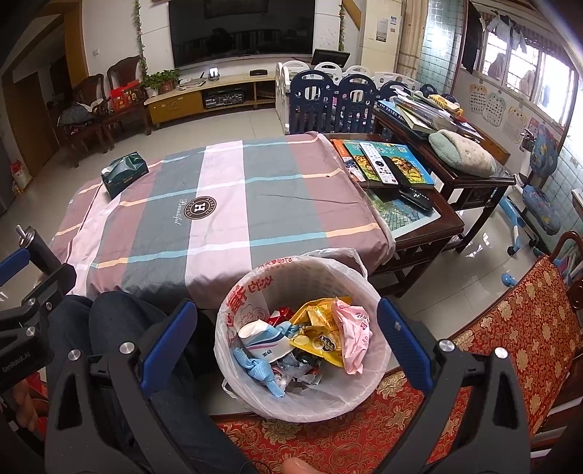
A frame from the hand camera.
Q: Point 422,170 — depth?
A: 0.604 m
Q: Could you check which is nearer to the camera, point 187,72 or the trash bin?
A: The trash bin
